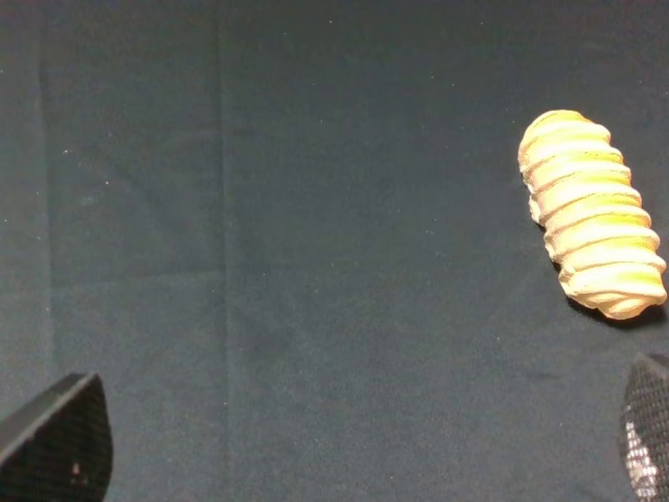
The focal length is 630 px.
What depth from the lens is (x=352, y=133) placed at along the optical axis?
44.5 cm

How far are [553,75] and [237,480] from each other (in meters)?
0.37

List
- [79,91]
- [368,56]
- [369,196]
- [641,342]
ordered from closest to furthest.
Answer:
1. [641,342]
2. [369,196]
3. [79,91]
4. [368,56]

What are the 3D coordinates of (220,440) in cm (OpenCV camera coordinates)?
(-6.3, 9.7, 33.4)

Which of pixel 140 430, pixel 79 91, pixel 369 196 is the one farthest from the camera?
pixel 79 91

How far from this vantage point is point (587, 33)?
1.678 feet

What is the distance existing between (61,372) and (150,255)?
0.271 feet

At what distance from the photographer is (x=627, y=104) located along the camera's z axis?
0.47 meters

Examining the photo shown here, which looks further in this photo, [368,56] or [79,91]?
[368,56]

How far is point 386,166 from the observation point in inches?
17.01

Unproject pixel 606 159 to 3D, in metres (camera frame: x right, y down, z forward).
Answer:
(0.166, -0.060, 0.399)

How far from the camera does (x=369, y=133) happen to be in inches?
17.57

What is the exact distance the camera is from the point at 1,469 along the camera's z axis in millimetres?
84

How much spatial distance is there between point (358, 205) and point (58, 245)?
18.6 cm

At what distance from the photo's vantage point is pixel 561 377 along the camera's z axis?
363 millimetres

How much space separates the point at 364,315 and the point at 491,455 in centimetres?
10.3

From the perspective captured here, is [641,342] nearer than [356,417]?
No

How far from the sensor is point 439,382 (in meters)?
0.36

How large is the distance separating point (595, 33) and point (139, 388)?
1.420 feet

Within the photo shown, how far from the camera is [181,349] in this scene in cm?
35.7

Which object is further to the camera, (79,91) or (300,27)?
(300,27)

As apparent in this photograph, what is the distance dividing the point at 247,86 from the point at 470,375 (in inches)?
10.15

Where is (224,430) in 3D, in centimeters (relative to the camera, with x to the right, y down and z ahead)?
(-6.1, 9.3, 33.6)
